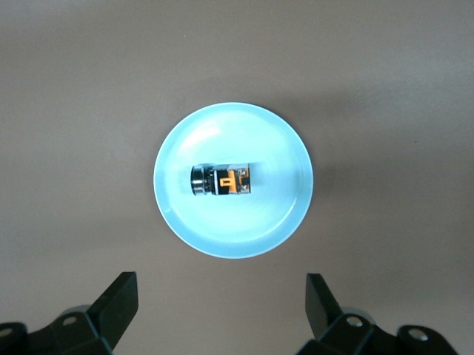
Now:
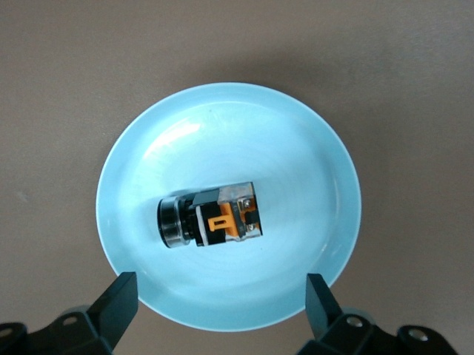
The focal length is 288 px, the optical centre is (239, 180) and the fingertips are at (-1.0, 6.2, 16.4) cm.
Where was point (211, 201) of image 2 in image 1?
[223, 169]
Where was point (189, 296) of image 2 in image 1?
[202, 230]
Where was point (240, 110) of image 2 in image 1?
[247, 119]
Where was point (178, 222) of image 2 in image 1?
[203, 180]
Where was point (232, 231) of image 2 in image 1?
[233, 188]
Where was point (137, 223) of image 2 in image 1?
[176, 180]
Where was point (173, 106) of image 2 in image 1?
[208, 113]
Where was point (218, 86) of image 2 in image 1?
[236, 104]
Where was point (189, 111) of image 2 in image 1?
[217, 116]
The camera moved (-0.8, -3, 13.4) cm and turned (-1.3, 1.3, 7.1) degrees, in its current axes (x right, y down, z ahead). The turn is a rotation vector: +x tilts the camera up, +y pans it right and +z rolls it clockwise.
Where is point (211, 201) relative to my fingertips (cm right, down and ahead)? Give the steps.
Same point in image 1: (223, 169)
Lens distortion: small
Corrected for the turn = (223, 169) rotated by (1.3, -1.3, -7.1) degrees = (215, 165)
Disparity in y = 165 - 201 = -36 px
Pixels from centre = 165 - 180 = -15 px
Depth = (focal length * move down - pixels from centre * move ahead) / disparity = (288 * (-3) - (-15) * 13.4) / (-36) = (-864 - (-201)) / (-36) = -663 / (-36) = 18.4 cm
Right of the camera = (x - centre x) * depth / focal length = (211 - 239) * 18.4 / 288 = -1.8 cm
Down from the camera = (y - centre y) * depth / focal length = (201 - 180) * 18.4 / 288 = 1.3 cm
From the fingertips = (right, down, depth) - fingertips = (-1.8, 1.3, 18.4) - (-1.0, 6.2, 16.4) = (-0.8, -4.9, 2.0) cm
Between the fingers? no
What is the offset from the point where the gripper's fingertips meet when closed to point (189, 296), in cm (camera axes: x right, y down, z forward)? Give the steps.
Same point in image 1: (202, 230)
Lens distortion: small
Corrected for the turn = (202, 230) rotated by (1.3, -1.3, -7.1) degrees = (202, 228)
Disparity in y = 228 - 296 = -68 px
Pixels from centre = 228 - 180 = 48 px
Depth = (focal length * move down - pixels from centre * move ahead) / disparity = (288 * (-3) - 48 * 13.4) / (-68) = (-864 - 643.2) / (-68) = -1507.2 / (-68) = 22.2 cm
Right of the camera = (x - centre x) * depth / focal length = (189 - 239) * 22.2 / 288 = -3.9 cm
Down from the camera = (y - centre y) * depth / focal length = (296 - 180) * 22.2 / 288 = 8.9 cm
From the fingertips = (right, down, depth) - fingertips = (-3.9, 8.9, 22.2) - (-1.0, 6.2, 16.4) = (-2.9, 2.7, 5.8) cm
Between the fingers? no
